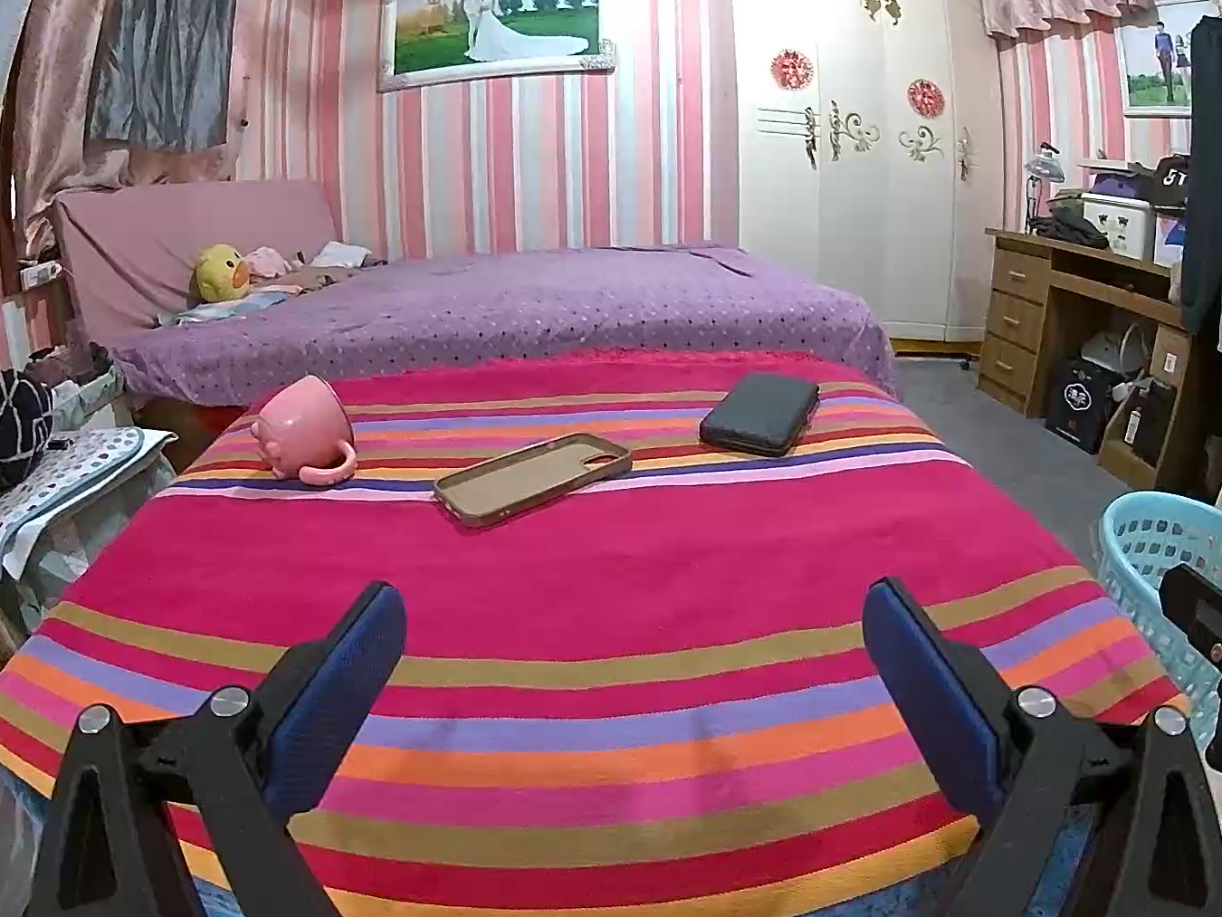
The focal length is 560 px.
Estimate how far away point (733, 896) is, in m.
0.138
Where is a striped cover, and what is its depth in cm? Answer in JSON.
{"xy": [596, 578], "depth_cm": 30.7}
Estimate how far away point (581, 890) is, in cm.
14.3
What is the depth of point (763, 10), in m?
2.017
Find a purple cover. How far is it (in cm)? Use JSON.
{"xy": [505, 307], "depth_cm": 123.4}
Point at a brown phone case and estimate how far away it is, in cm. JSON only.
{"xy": [534, 479], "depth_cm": 41.8}
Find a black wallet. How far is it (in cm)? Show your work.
Pixel: (760, 413)
Edges: (716, 406), (809, 421)
Span in the image = sqrt((809 - 716)**2 + (421 - 406)**2) = 94 px
Physical span ~ 8.6 cm
Distance = focal length * physical span / span in the image = 560 * 8.6 / 94 = 51.2 cm
